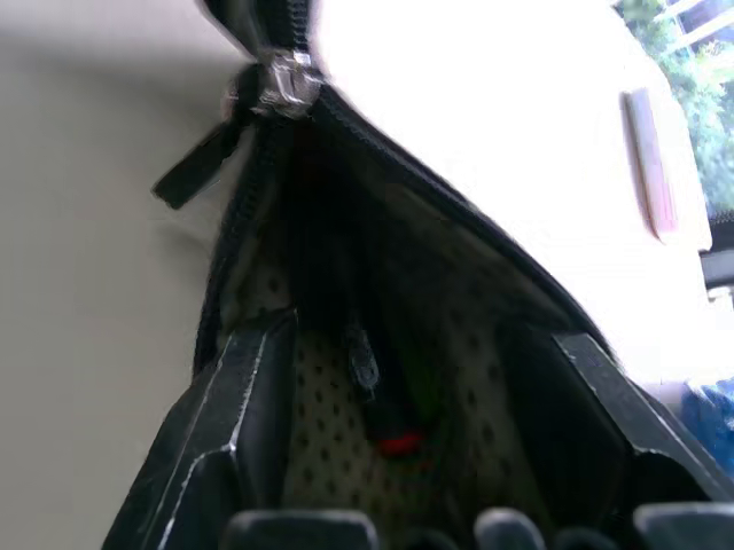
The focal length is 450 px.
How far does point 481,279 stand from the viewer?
3.66 inches

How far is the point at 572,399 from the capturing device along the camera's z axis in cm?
6.8

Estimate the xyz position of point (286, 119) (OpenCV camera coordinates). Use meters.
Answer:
(-0.016, -0.032, 0.095)

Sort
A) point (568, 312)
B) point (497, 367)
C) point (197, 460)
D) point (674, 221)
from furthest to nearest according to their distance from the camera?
point (674, 221), point (497, 367), point (568, 312), point (197, 460)

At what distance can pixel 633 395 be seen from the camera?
64 millimetres

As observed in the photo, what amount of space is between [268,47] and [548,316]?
0.079 meters

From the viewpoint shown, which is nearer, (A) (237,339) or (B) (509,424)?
(A) (237,339)

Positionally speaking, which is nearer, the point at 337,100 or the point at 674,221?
the point at 337,100

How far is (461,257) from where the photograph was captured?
0.312ft

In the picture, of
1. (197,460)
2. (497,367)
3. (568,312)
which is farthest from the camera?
(497,367)

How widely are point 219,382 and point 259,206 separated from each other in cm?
4.0

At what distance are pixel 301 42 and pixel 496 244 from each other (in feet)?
0.192

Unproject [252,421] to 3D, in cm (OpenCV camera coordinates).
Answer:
(-1.5, 2.1, 6.3)

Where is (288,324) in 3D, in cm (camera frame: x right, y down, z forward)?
(-1.4, 1.0, 8.8)

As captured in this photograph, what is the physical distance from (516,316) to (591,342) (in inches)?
0.60

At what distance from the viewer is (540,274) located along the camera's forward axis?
0.273 feet

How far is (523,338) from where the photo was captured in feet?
0.277

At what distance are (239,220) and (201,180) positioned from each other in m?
0.033

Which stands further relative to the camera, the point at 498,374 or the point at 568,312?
the point at 498,374

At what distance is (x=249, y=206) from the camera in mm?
92

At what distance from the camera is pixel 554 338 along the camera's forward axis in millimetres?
76

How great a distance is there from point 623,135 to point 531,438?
54.6cm

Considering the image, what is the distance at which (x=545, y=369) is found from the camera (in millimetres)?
77
